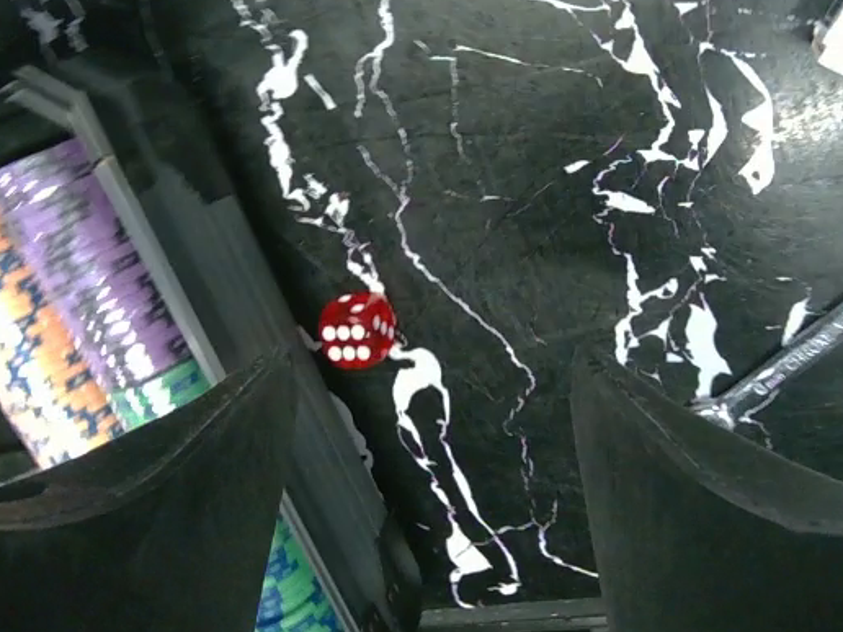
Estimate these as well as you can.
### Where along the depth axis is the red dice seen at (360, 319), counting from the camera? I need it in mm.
210

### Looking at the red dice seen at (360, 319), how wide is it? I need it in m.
0.023

